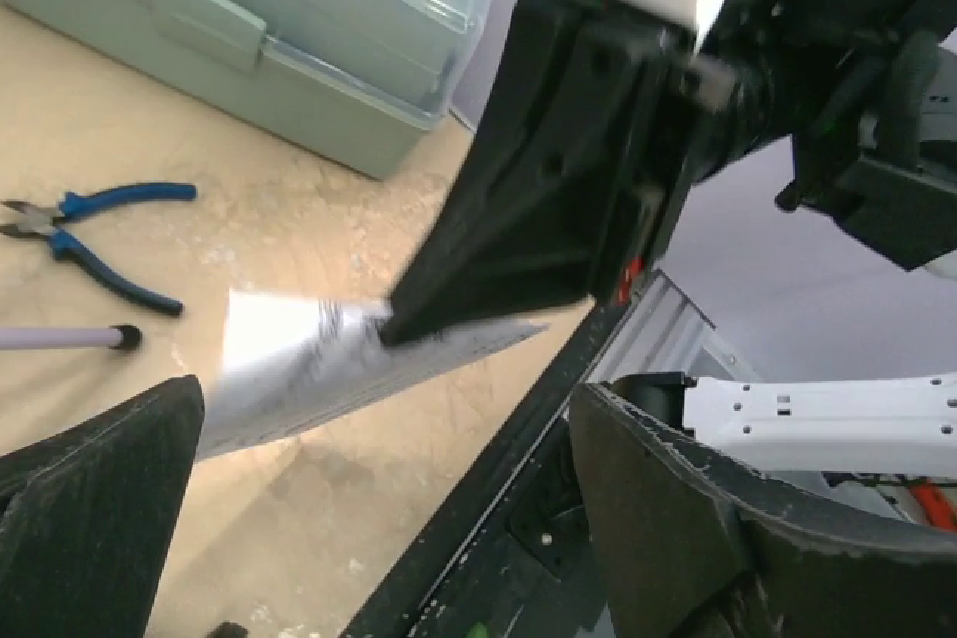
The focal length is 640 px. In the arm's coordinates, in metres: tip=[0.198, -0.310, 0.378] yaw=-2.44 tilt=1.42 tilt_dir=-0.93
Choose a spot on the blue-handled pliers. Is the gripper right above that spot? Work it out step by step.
Blue-handled pliers: at (40, 220)
Spot straight below the gripper: (200, 590)
Error right in the picture ≈ -0.167 m
Error up in the picture ≈ 0.244 m
Picture right, in the arm's axes = (cos(yaw), sin(yaw)) = (cos(-2.44), sin(-2.44)) = (-0.764, -0.645)
Picture up, in the arm's axes = (-sin(yaw), cos(yaw)) = (0.645, -0.764)
Move = error right · picture right + error up · picture up = -0.167 · (-0.764, -0.645) + 0.244 · (0.645, -0.764) = (0.285, -0.079) m
New position = tip + move = (0.198, -0.310) + (0.285, -0.079) = (0.483, -0.389) m
Length of the move = √(0.285² + (-0.079)²) = 0.296 m
Lined up (within 0.02 m)? 0.296 ≥ 0.02, so no
